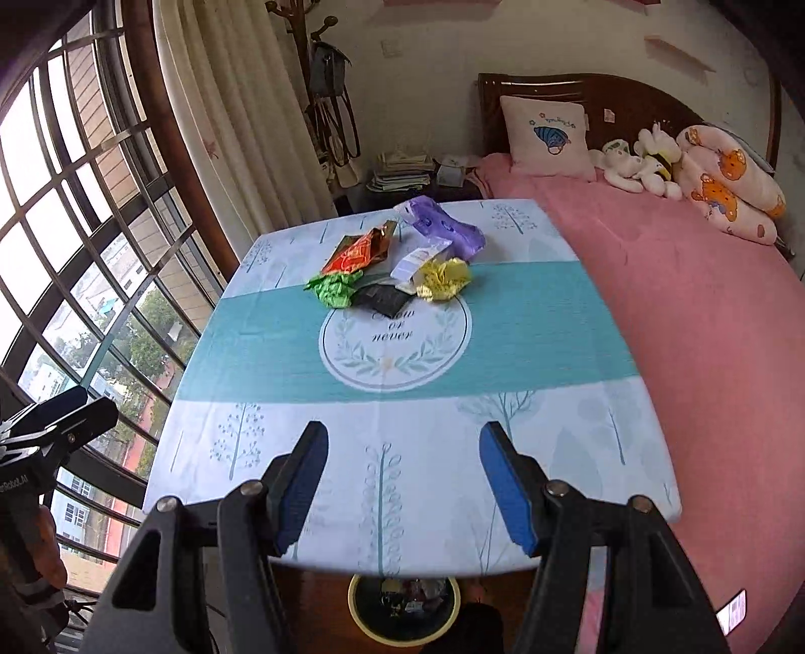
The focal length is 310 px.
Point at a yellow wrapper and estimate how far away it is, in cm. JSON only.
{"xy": [440, 282], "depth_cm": 40.3}
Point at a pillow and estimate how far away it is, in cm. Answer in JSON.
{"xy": [546, 133], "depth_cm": 90.5}
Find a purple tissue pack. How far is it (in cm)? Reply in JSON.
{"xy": [420, 212], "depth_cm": 44.9}
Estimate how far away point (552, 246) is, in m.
0.47
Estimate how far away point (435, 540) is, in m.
0.23
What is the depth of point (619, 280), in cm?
58.8
